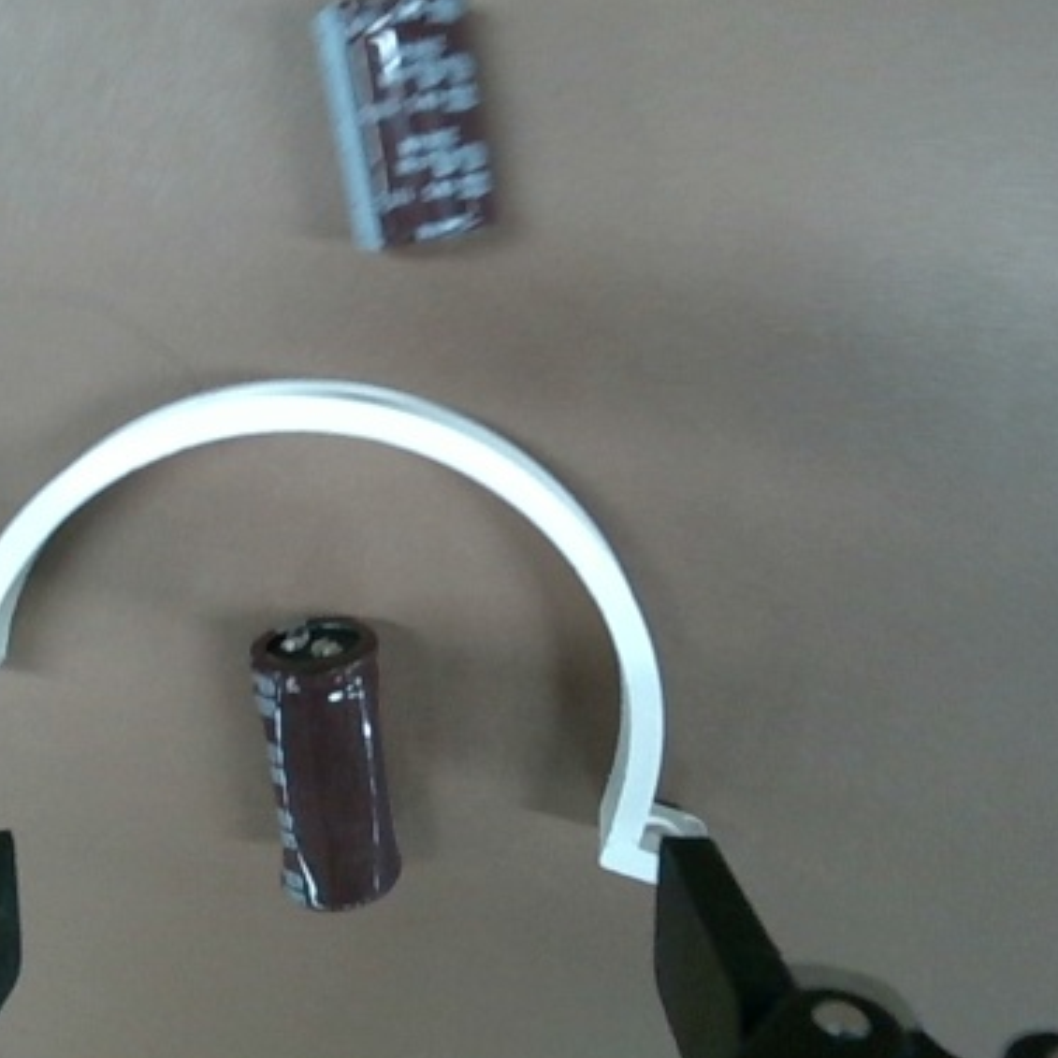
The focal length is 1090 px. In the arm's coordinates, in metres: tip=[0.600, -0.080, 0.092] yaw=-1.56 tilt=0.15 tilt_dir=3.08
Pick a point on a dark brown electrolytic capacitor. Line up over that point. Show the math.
Dark brown electrolytic capacitor: at (329, 761)
Where the gripper would land: (361, 685)
Error right in the picture: about -0.007 m
Error up in the picture: about -0.017 m
Picture right, in the arm's axes = (cos(yaw), sin(yaw)) = (cos(-1.56), sin(-1.56)) = (0.011, -1.000)
Picture up, in the arm's axes = (-sin(yaw), cos(yaw)) = (1.000, 0.011)
Move = error right * picture right + error up * picture up = -0.007 * (0.011, -1.000) + (-0.017) * (1.000, 0.011) = (-0.017, 0.007) m
Target = tip + move = (0.600, -0.080) + (-0.017, 0.007) = (0.583, -0.073) m
Distance to move = sqrt((-0.017)^2 + 0.007^2) = 0.018 m
Lined up before moving (within 0.02 m)? 0.018 < 0.02, so yes
